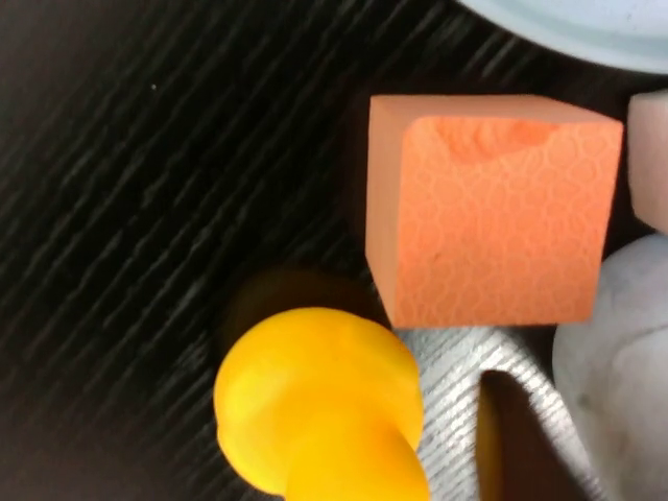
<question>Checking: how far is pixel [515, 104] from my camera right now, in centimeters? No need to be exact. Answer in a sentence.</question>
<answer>From where the picture was taken, pixel [515, 104] is about 13 cm away.</answer>
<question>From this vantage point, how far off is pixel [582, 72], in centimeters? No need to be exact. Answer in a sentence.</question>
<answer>The depth of pixel [582, 72] is 15 cm.</answer>
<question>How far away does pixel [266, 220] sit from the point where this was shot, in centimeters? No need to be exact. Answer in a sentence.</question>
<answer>From the lens, pixel [266, 220] is about 15 cm away.</answer>
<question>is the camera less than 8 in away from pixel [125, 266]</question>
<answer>yes</answer>
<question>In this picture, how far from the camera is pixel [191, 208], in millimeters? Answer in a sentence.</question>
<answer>The depth of pixel [191, 208] is 148 mm.</answer>
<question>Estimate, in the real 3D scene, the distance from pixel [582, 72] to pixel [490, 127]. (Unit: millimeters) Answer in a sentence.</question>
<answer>Going straight from pixel [582, 72] to pixel [490, 127] covers 52 mm.</answer>
